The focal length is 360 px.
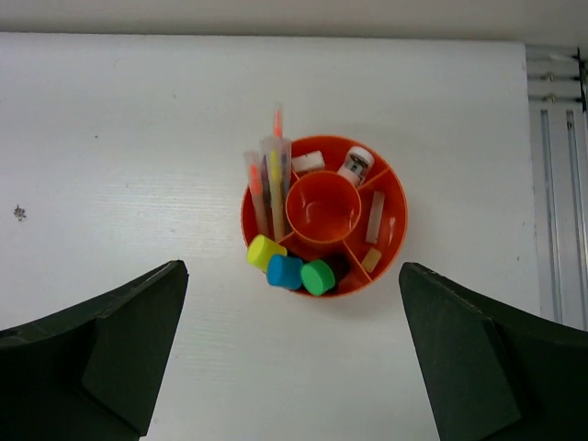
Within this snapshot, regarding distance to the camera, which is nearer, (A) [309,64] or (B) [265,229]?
(B) [265,229]

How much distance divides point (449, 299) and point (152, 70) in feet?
1.606

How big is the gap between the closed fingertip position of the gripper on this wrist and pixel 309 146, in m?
0.213

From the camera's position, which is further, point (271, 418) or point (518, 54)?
point (518, 54)

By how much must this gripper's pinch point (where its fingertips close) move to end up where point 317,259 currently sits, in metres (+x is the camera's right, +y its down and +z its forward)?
(0.022, 0.013, 0.152)

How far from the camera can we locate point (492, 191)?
406 mm

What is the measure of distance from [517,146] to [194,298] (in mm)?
409

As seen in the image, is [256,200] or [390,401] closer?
[256,200]

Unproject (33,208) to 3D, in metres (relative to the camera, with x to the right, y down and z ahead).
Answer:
(-0.321, -0.014, 0.447)

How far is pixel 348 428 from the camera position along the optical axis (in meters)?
0.366

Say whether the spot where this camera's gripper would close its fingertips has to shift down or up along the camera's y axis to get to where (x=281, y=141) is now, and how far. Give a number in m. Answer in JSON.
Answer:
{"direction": "up", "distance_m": 0.087}

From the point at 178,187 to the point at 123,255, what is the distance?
102 millimetres

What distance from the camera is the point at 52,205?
1.461 ft

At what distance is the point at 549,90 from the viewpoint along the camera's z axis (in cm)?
44.3

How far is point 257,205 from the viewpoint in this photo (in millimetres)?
333

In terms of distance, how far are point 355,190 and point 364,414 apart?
234 millimetres

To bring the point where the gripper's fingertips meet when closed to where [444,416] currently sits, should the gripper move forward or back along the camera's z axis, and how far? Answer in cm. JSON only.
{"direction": "back", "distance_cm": 4.4}

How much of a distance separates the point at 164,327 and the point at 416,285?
0.090 meters

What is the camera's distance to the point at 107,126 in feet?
1.518

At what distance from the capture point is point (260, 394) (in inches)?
14.96

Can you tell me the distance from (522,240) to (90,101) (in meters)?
0.553

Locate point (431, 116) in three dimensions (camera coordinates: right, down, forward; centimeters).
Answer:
(16.8, -12.3, 43.1)

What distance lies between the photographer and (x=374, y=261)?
1.119 feet

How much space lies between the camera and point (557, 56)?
0.451 m

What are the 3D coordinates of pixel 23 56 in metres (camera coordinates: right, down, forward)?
(-0.371, -0.225, 0.496)

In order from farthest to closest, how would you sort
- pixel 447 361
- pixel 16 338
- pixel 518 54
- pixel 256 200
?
1. pixel 518 54
2. pixel 256 200
3. pixel 447 361
4. pixel 16 338

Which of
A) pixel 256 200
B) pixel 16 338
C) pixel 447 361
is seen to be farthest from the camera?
pixel 256 200
